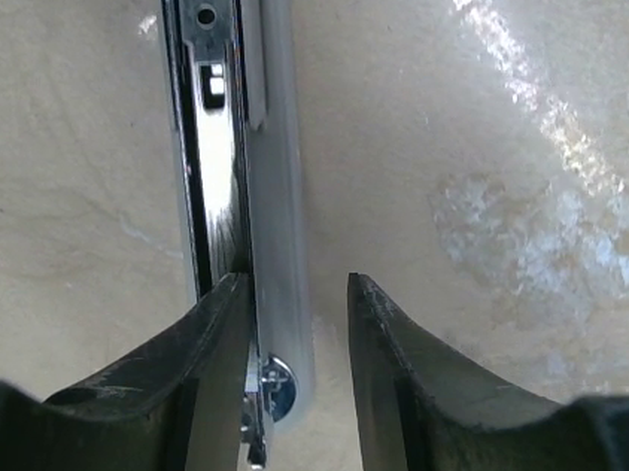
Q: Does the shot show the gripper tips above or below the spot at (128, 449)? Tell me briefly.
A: The gripper tips appear above the spot at (128, 449) in the shot.
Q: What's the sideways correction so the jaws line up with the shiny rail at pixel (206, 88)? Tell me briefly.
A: Maybe 0.02 m to the left.
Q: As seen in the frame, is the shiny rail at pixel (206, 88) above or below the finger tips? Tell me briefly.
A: The shiny rail at pixel (206, 88) appears above the finger tips in the frame.
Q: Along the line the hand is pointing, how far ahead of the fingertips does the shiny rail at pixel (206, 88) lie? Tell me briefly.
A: Close to 0.03 m.
